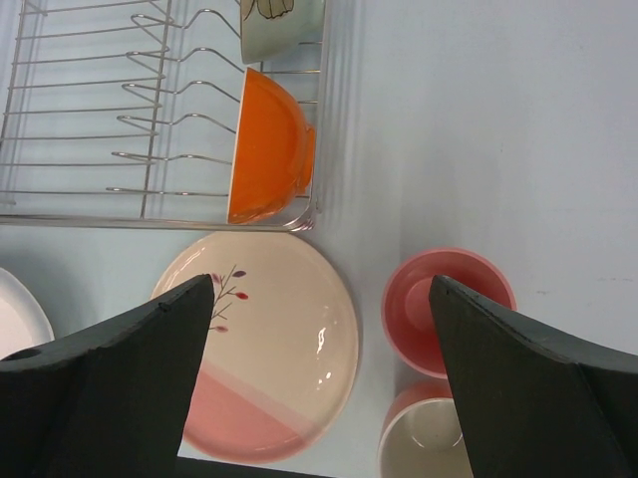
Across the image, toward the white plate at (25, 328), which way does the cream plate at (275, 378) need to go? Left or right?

Left.

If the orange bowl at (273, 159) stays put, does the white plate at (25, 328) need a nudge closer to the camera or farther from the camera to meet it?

Closer.

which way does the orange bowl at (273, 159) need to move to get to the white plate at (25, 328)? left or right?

Left.

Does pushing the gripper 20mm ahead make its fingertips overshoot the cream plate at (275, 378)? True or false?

False.

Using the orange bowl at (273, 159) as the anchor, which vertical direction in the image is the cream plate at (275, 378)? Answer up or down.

Down.

